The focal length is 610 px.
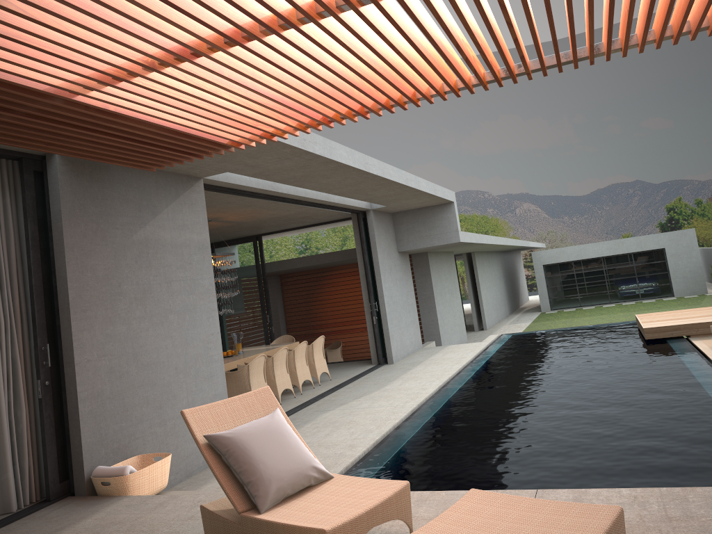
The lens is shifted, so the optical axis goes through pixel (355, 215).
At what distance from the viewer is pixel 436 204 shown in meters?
14.0

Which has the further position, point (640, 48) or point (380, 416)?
point (380, 416)

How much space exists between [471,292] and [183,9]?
850 inches

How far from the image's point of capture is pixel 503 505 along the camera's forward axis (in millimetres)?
2950

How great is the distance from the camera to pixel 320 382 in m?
11.5

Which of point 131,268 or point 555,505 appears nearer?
point 555,505

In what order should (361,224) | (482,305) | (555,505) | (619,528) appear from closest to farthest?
(619,528) → (555,505) → (361,224) → (482,305)

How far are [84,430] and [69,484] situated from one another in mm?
483

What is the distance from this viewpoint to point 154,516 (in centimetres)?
436

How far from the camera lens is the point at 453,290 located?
19.1 metres

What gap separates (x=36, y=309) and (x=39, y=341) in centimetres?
28

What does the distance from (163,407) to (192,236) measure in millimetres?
1933

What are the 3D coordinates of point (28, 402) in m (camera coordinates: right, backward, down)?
(-2.79, -5.23, 1.59)

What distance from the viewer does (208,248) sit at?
24.1 feet

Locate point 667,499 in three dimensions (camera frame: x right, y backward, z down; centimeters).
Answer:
(173, -342, 158)

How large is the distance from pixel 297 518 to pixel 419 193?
8.92 meters

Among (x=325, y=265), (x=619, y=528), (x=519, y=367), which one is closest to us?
(x=619, y=528)

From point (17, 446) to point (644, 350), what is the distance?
908 centimetres

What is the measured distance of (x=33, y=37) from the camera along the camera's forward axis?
2985mm

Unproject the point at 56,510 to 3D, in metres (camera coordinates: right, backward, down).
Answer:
(-2.36, -4.85, 2.33)

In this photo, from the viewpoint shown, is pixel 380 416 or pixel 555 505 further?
pixel 380 416

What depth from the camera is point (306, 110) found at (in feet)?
15.8

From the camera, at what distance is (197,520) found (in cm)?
417
